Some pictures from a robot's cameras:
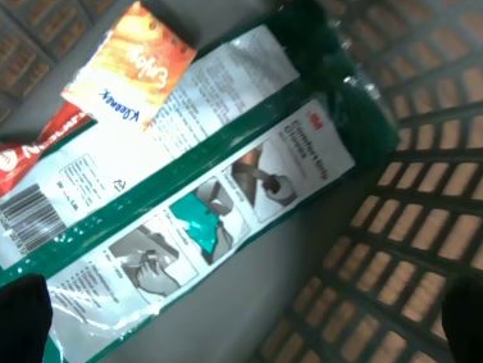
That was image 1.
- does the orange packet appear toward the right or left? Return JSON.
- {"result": "left"}
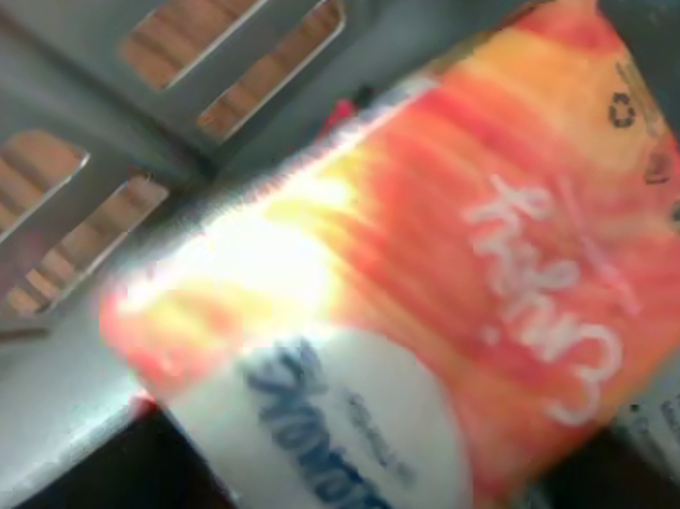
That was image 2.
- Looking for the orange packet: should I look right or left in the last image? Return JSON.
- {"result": "right"}
